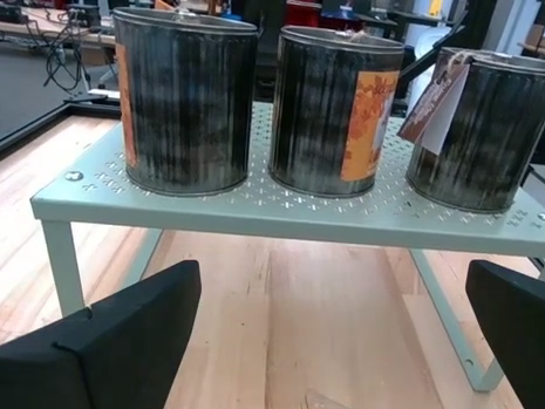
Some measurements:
How far away is the orange label near (x=376, y=82) from the hand's fingertips?
(A) 0.079 m (B) 0.141 m
(B) 0.141 m
Horizontally speaking, is the paper tag near (x=423, y=130) right of the tool tip?
(A) Yes (B) No
(A) Yes
In this camera frame, is the paper tag near (x=423, y=130) above or below where the gripper is pointing, i.e. should it move up or down?
(A) up (B) down
(A) up
how far do the fingers have to go forward to get to the paper tag near (x=423, y=130)
(A) 0.329 m (B) 0.150 m (C) 0.068 m
(B) 0.150 m
